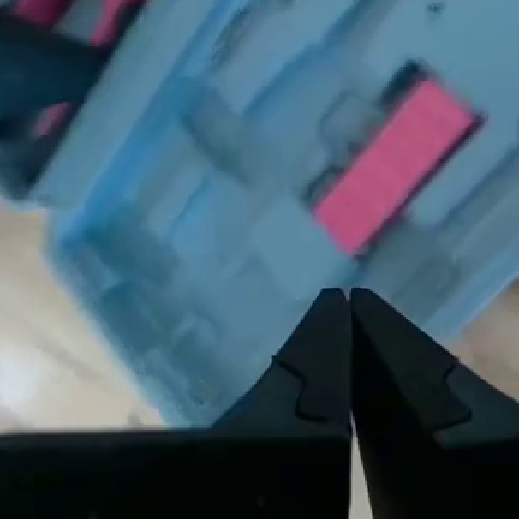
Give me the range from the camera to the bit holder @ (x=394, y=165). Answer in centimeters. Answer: ~15.5 cm
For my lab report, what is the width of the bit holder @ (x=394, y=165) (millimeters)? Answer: ~20 mm
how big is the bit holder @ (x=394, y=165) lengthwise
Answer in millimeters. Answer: ~52 mm
